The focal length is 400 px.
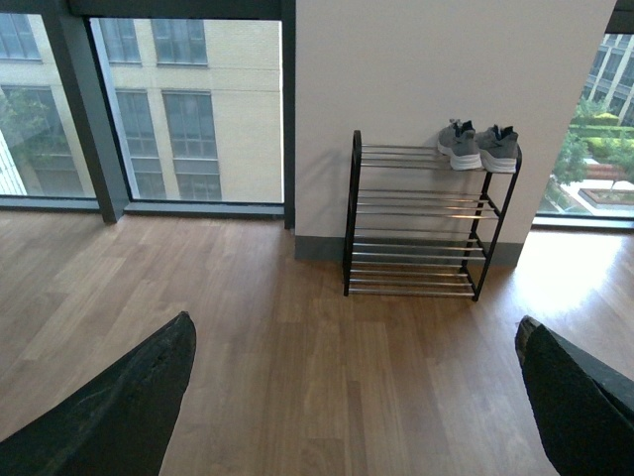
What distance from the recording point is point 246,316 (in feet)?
3.77

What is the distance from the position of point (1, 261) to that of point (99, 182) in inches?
17.98

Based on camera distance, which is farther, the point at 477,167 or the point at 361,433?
the point at 477,167

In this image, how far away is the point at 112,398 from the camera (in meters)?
0.07

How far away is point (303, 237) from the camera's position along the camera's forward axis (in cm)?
138.2

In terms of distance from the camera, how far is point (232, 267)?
1.35 meters

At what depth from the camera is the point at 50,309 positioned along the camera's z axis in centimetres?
115.1

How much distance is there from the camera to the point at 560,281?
133.7 cm

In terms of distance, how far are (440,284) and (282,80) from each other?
0.90m

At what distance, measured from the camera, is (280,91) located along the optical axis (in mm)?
1548

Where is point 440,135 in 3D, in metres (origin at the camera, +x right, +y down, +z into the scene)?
(0.363, -0.315, 1.162)

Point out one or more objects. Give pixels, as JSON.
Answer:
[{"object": "rack", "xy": [422, 209]}]

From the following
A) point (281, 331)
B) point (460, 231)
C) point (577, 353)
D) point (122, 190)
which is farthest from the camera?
point (122, 190)

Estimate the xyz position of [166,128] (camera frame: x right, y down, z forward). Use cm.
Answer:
(-63.1, -48.0, 165.8)

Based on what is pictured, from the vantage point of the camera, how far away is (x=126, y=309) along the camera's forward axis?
115.9 cm

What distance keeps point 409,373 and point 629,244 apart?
46.70 inches

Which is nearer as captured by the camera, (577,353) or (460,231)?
(577,353)

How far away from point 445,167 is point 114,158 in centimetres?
133.1
